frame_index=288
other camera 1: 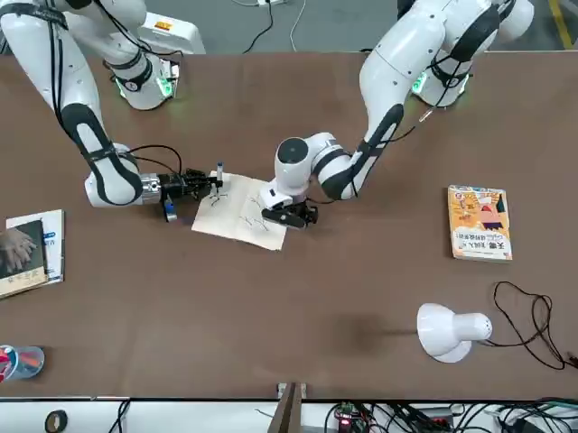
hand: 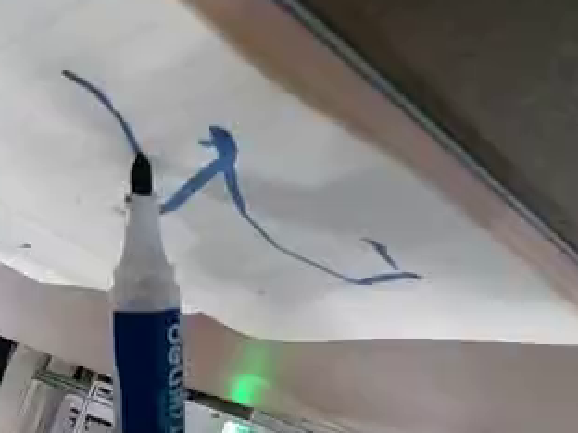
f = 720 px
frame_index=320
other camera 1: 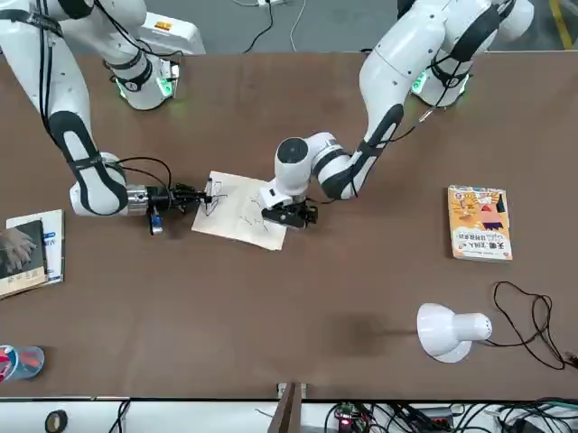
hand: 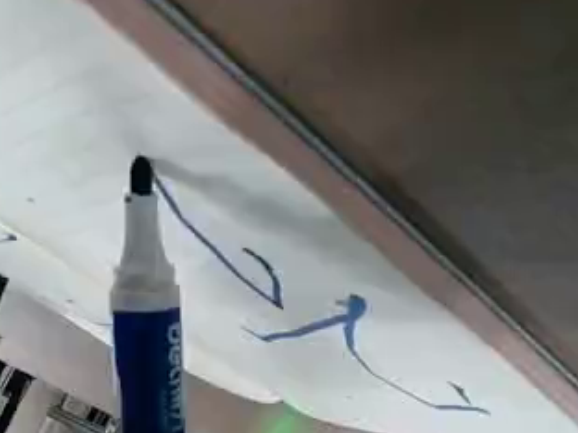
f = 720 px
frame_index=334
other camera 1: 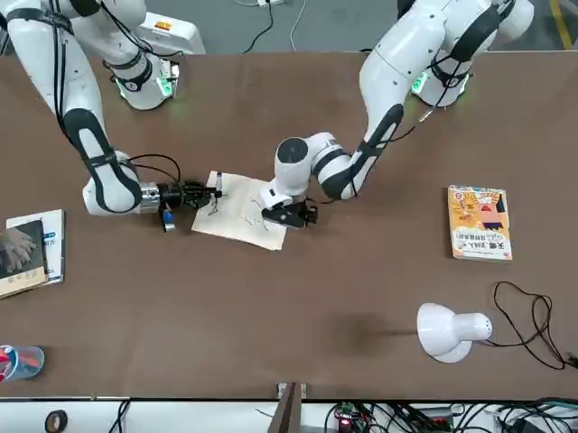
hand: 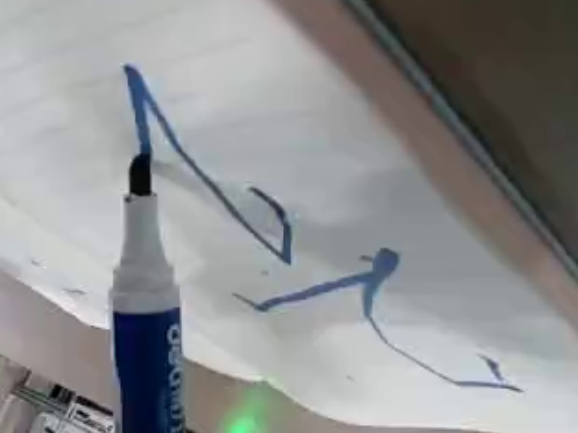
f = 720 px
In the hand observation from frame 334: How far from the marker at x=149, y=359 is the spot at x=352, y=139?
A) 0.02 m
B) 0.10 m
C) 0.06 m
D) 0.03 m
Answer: C
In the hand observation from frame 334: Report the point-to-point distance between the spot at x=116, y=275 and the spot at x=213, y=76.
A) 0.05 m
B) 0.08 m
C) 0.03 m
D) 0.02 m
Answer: A
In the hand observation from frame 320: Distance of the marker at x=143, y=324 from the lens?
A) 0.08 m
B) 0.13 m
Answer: B
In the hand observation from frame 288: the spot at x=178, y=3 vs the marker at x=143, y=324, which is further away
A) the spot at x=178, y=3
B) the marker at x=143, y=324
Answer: B
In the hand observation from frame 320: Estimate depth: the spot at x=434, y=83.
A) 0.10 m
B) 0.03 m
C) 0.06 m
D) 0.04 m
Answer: A
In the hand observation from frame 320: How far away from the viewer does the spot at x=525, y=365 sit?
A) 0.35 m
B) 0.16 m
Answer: B
